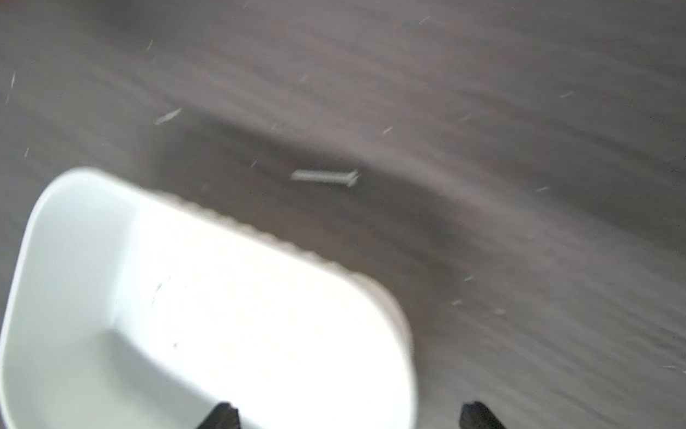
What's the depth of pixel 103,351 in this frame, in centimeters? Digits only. 28.7
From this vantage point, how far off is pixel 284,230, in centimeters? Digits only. 24.0
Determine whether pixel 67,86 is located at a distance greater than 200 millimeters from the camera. Yes.
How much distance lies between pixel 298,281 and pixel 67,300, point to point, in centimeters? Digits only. 16.3
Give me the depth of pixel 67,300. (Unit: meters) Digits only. 0.260
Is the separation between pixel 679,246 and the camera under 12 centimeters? No.
